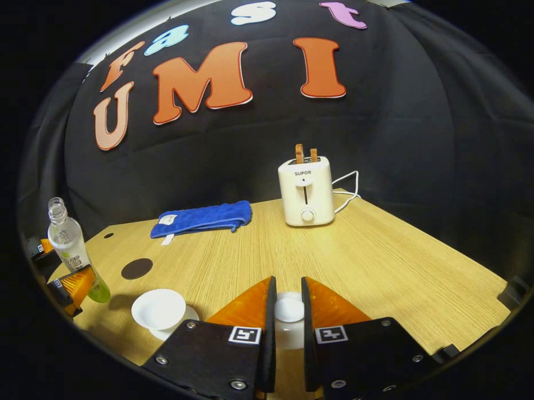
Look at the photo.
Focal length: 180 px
**Does the white toaster measure wider than 7 cm across?**
Yes.

**Work out how far the white toaster at 306,181 is from the blue cloth at 229,215. Give it in centimetres. A rough figure will do. Just the number.**
27

**The white toaster — depth (centimetres)? A rough figure will do. Just the number.**
40

**The blue cloth — depth (centimetres)? A rough figure will do. Just the number.**
53

